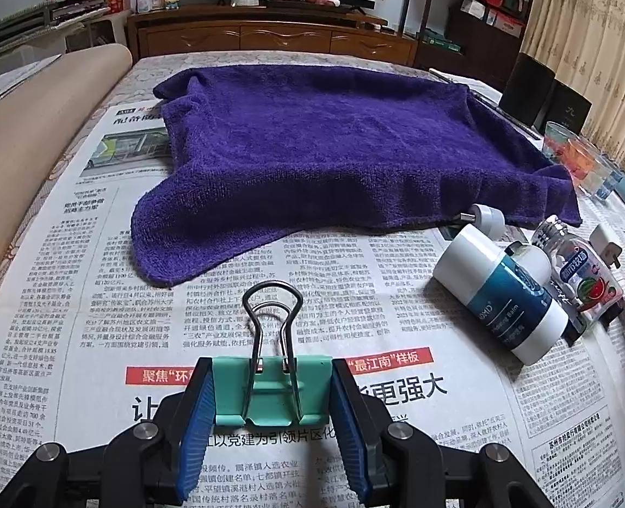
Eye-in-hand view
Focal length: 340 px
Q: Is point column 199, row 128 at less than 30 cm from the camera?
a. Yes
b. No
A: a
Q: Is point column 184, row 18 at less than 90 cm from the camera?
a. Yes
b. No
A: b
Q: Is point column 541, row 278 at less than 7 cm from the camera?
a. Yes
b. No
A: b
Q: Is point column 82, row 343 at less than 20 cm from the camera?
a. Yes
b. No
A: a
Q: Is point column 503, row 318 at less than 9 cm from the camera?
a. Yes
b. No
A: b
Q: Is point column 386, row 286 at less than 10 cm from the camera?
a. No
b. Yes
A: a
